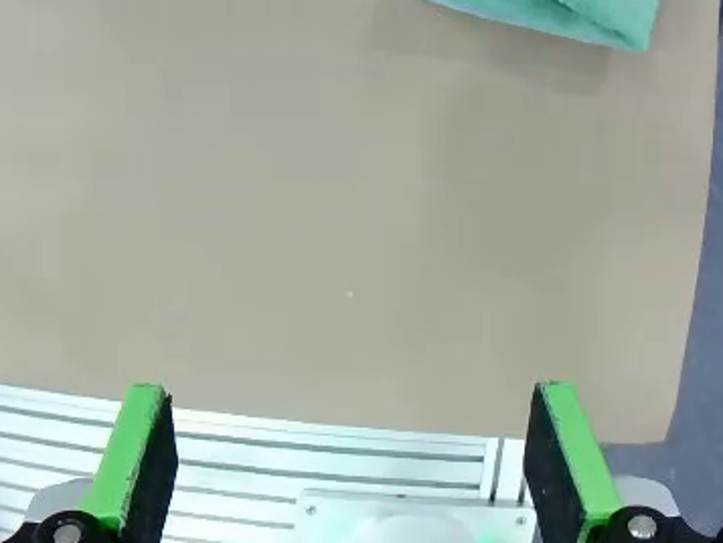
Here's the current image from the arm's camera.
Prompt: Please report the distance between the lens and point 165,150. [millimetres]
Response: approx. 528 mm

Prompt: How far from the camera would you say point 493,234 is (millimetres)?
Response: approx. 541 mm

Prompt: I'd like the distance from the camera to point 576,33. [millimetres]
Response: approx. 494 mm

Prompt: Given point 268,248 and point 705,509, return the one farther from the camera.
Response: point 705,509

Prompt: Tell me the distance between the camera and point 570,377. [millimetres]
Response: approx. 558 mm

Prompt: Give me the depth of point 614,173. [millimetres]
Response: approx. 535 mm

